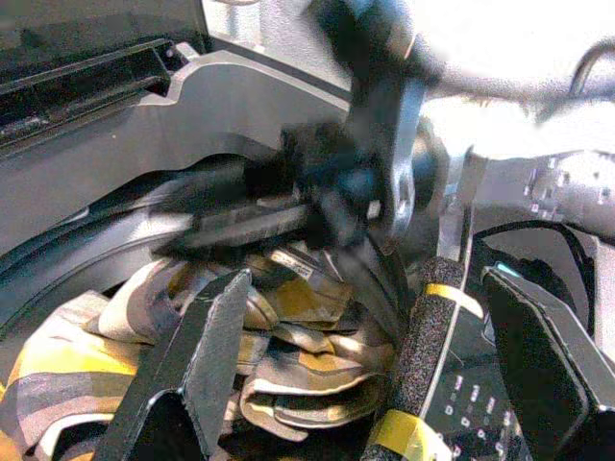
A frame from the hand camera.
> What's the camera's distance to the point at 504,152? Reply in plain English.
The camera is 8.5 inches from the point at 504,152.
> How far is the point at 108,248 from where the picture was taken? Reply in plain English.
Maybe 15.3 inches.
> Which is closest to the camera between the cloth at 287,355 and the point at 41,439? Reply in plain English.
The point at 41,439 is the nearer one.
